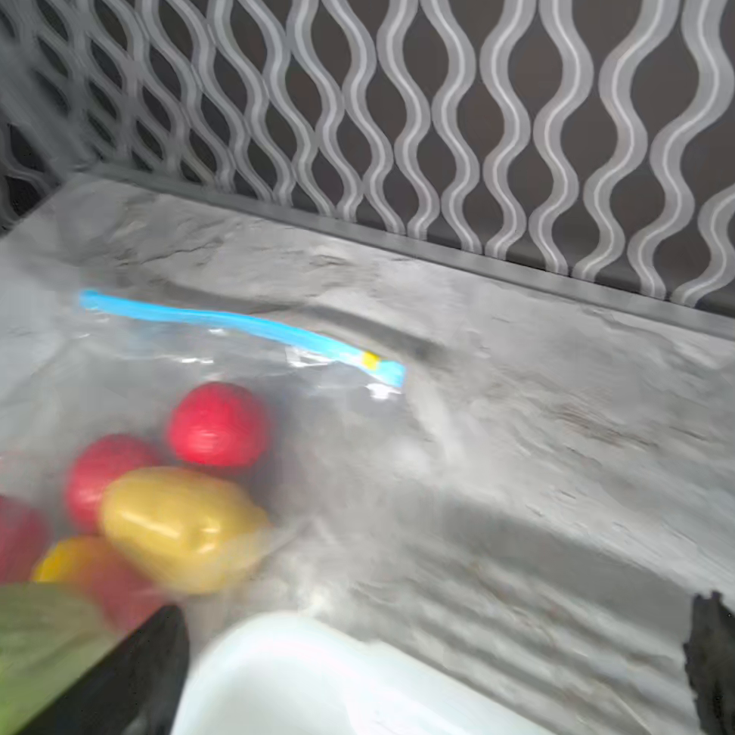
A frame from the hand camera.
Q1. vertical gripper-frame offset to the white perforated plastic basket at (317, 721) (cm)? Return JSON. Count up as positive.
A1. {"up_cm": -16.4}

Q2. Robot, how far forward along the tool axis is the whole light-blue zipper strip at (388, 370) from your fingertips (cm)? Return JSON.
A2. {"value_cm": 23.3}

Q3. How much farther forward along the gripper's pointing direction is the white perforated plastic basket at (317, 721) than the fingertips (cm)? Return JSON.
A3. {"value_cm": 7.4}

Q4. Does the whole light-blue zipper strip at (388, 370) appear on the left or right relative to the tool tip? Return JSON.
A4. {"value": "left"}

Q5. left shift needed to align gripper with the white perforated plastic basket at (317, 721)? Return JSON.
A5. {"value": true}

